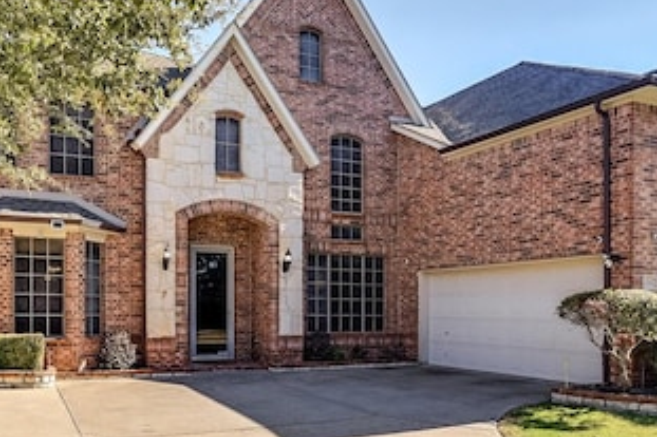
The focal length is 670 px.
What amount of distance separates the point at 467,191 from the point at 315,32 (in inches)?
229

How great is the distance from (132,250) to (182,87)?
12.1ft

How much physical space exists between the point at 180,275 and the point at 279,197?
2903 millimetres

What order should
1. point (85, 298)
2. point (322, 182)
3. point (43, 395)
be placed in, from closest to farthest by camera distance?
point (43, 395) → point (85, 298) → point (322, 182)

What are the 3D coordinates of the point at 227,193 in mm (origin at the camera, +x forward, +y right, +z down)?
(14847, -2307, -583)

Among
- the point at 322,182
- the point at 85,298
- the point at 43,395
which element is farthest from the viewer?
the point at 322,182

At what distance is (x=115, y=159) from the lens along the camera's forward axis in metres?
14.3

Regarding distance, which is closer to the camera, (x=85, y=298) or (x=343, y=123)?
(x=85, y=298)

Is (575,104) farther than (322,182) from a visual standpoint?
No

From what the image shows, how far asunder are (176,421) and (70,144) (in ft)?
24.7

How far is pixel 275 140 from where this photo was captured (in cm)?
1543

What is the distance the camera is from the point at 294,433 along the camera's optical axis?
329 inches

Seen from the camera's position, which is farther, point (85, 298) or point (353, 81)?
point (353, 81)

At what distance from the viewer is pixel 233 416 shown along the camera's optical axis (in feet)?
30.5

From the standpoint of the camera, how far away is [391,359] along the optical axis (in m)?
16.9

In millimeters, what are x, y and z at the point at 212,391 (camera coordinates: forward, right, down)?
(11474, -2025, 2970)

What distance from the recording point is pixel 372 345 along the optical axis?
16.9 m

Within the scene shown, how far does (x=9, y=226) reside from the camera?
12.3 metres

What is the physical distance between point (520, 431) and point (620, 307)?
2771mm

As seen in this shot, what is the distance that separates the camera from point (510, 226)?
14058 mm

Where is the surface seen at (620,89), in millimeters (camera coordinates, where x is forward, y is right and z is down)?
(11513, 4811, -2166)

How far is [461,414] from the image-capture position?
9864mm

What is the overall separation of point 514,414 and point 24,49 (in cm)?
797
